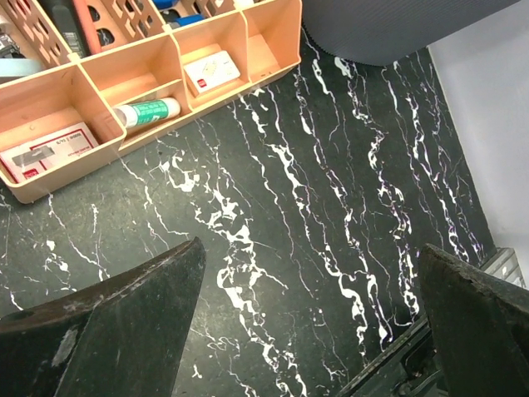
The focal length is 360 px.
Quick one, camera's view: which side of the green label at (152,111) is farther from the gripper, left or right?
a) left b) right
a) left
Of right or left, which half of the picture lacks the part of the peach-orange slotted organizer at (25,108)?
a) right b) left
a) right
